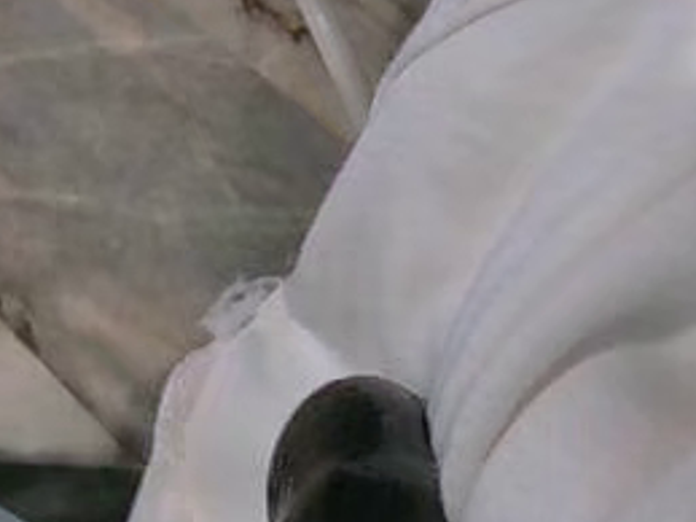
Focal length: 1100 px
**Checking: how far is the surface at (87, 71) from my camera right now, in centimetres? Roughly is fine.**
Around 97 centimetres.

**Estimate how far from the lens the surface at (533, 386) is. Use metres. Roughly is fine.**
Around 0.07 metres.

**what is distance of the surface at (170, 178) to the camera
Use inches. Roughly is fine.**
Around 36 inches.

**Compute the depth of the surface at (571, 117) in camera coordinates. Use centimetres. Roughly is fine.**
Around 9 centimetres.

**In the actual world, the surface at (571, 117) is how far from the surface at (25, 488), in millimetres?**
Around 778 millimetres.

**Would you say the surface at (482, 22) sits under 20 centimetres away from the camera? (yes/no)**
Yes.

